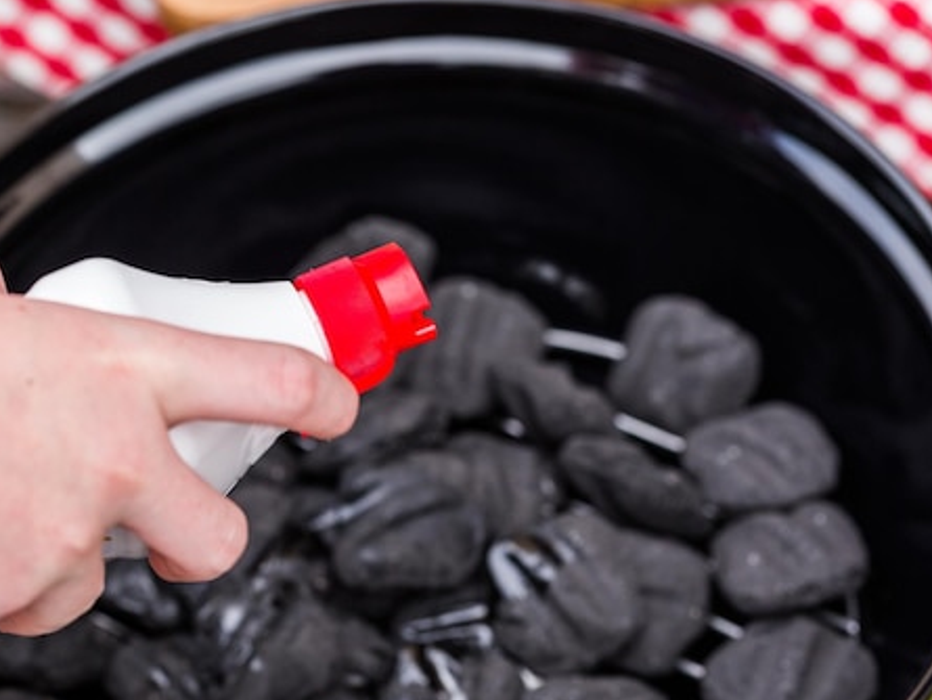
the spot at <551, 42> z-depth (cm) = 83.9
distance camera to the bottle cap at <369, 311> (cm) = 58.9
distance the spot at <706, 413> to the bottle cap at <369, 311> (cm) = 33.9
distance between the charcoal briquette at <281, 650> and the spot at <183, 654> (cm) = 5.4
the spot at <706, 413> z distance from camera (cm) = 90.2
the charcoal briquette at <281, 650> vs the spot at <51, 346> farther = charcoal briquette at <281, 650>
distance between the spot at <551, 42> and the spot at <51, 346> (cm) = 36.9
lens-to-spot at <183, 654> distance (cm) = 83.2
